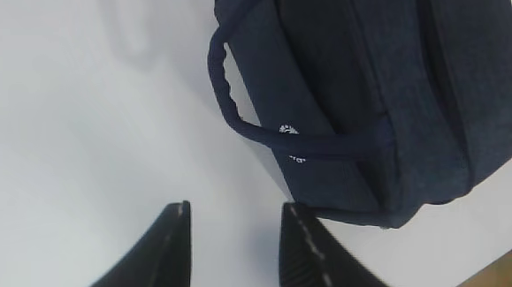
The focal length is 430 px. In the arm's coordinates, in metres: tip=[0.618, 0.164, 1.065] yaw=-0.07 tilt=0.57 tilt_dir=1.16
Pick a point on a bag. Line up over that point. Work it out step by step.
Bag: at (367, 30)
Spot straight below the gripper: (166, 206)
Offset right in the picture ≈ 0.070 m
Offset up in the picture ≈ 0.084 m
Picture right, in the arm's axes = (cos(yaw), sin(yaw)) = (cos(-0.07), sin(-0.07)) = (0.998, -0.070)
Picture up, in the arm's axes = (-sin(yaw), cos(yaw)) = (0.070, 0.998)
Move = offset right · picture right + offset up · picture up = 0.070 · (0.998, -0.070) + 0.084 · (0.070, 0.998) = (0.076, 0.079) m
Target = tip + move = (0.618, 0.164) + (0.076, 0.079) = (0.694, 0.243) m
Length of the move = √(0.076² + 0.079²) = 0.110 m
Lined up before the move (within 0.02 m)? 0.110 ≥ 0.02, so no
